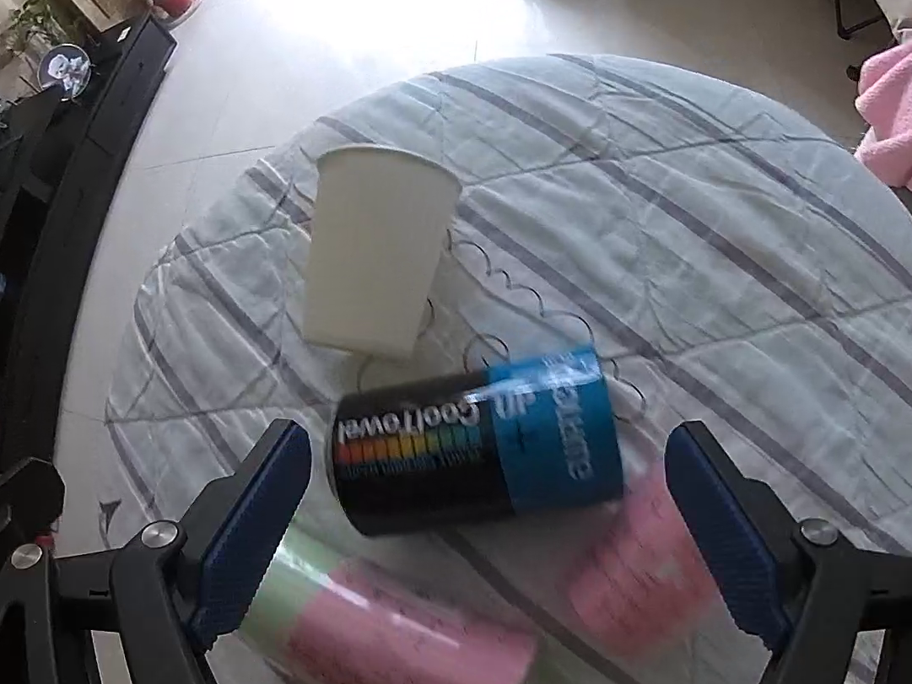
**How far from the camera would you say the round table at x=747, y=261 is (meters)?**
0.241 meters

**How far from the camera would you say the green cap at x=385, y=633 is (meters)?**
0.160 meters

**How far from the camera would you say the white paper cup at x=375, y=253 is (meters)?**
0.224 meters

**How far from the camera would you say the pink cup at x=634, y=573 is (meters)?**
0.160 meters

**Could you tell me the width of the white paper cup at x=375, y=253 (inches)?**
2.4 inches

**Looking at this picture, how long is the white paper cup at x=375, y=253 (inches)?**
3.6 inches

